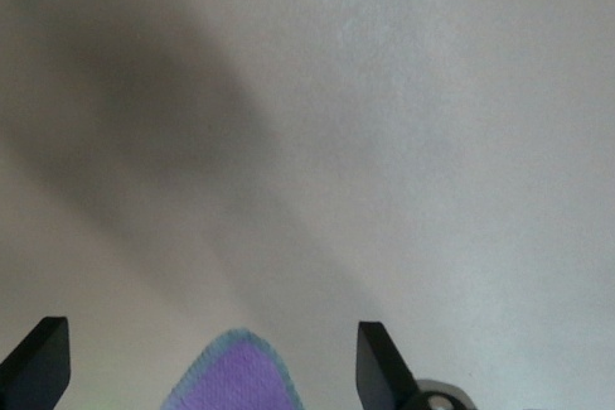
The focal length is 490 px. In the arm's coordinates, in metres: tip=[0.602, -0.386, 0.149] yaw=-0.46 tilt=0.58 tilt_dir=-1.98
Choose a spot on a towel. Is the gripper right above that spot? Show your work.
Towel: pixel (233, 409)
Spot straight below the gripper: (214, 112)
Gap right in the image ≈ 0.005 m
Gap up in the image ≈ -0.013 m
Image right, in the arm's axes = (cos(yaw), sin(yaw)) = (cos(-0.46), sin(-0.46)) = (0.896, -0.444)
Image up, in the arm's axes = (-sin(yaw), cos(yaw)) = (0.444, 0.896)
Move = gap right × image right + gap up × image up = 0.005 × (0.896, -0.444) + (-0.013) × (0.444, 0.896) = (-0.001, -0.014) m
New position = tip + move = (0.602, -0.386) + (-0.001, -0.014) = (0.601, -0.400) m
Length of the move = √((-0.001)² + (-0.014)²) = 0.014 m
Lined up (within 0.02 m)? 0.014 < 0.02, so yes
